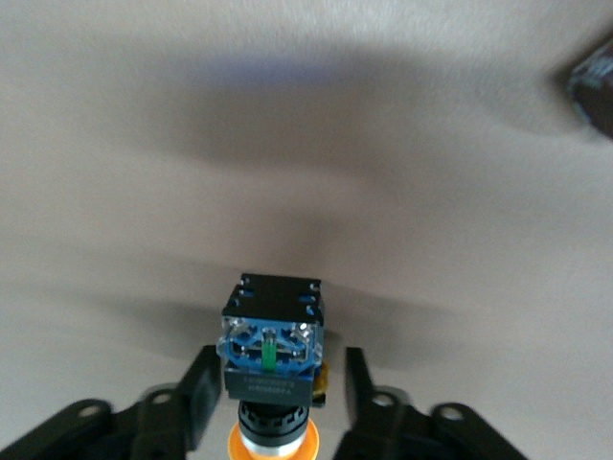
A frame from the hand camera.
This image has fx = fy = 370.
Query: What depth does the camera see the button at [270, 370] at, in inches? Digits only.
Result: 5.2
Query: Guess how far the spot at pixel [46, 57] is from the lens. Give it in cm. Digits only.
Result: 11.9
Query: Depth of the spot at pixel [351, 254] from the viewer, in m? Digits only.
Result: 0.141
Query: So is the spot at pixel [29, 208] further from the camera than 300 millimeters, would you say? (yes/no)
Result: no
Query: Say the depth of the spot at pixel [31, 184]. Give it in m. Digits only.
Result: 0.138
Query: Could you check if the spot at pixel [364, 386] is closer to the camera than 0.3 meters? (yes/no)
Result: yes
